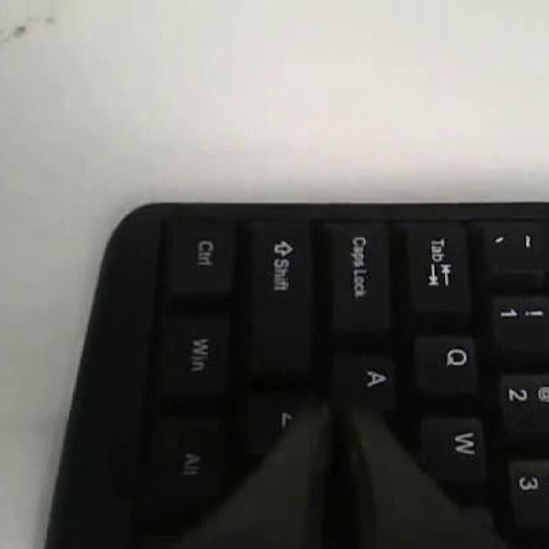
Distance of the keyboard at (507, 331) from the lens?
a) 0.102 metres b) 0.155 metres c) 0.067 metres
b)
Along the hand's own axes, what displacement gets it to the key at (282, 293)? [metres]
0.012 metres to the left, 0.019 metres up and 0.047 metres forward
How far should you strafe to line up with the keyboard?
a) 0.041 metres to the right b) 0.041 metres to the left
a)
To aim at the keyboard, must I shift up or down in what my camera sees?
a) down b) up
b)
